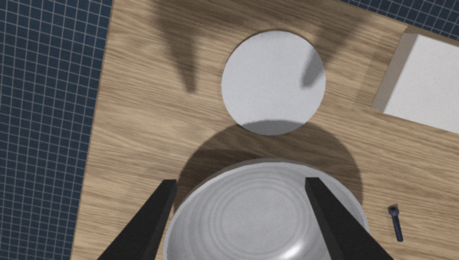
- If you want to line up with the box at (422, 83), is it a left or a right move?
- Right.
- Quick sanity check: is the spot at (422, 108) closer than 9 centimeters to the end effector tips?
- Nope.
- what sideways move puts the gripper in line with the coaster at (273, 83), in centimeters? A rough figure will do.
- Right: 3 centimeters.
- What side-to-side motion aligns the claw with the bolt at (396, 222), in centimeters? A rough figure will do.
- Right: 15 centimeters.
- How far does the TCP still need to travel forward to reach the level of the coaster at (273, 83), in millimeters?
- 93 millimeters.
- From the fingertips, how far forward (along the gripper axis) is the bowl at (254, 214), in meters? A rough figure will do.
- 0.09 meters.
